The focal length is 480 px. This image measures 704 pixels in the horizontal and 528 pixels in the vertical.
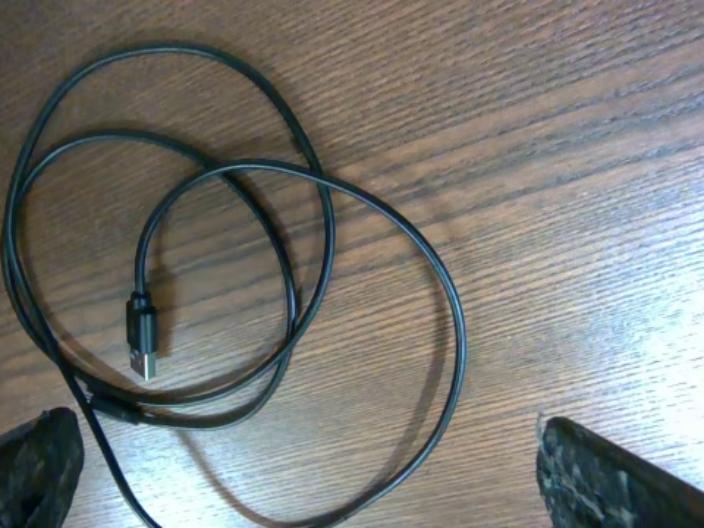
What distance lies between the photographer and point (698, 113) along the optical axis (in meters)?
0.14

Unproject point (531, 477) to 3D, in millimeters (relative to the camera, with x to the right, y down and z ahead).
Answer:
(67, 80, 182)

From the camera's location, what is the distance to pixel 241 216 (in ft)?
0.55

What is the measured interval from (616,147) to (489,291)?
0.190 ft

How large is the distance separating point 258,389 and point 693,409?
0.499 ft

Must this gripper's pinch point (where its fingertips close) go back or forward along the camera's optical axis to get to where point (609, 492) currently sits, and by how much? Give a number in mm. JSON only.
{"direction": "back", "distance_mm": 19}

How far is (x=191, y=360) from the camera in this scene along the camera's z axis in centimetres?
18.5

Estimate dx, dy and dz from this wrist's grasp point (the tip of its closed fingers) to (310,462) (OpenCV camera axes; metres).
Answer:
(-0.009, 0.046, 0.097)

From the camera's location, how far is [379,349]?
17.5 cm

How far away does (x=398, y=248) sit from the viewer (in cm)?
16.4

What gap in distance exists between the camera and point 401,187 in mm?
159

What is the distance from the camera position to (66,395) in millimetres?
197

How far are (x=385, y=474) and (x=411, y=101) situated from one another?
13.9 centimetres

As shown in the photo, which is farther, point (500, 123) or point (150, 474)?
point (150, 474)

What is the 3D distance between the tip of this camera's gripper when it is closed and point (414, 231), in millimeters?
79

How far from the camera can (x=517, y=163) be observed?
0.15 metres

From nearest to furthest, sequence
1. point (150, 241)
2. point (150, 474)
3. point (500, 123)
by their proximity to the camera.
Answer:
point (500, 123)
point (150, 241)
point (150, 474)

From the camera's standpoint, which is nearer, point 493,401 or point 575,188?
point 575,188

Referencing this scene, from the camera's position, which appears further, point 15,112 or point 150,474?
point 150,474

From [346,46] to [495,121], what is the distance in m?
0.05

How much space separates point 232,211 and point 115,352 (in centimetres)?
8.1

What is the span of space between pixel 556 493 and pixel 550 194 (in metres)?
0.09

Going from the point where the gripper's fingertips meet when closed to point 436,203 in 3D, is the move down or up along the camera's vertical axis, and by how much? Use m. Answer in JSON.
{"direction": "up", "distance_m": 0.055}

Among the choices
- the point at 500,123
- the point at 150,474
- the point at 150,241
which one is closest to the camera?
the point at 500,123

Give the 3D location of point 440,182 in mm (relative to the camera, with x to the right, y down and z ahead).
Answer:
(28, -26, 157)

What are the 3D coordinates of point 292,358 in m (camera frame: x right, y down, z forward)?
(-0.023, 0.036, 0.180)

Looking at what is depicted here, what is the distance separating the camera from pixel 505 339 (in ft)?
0.56
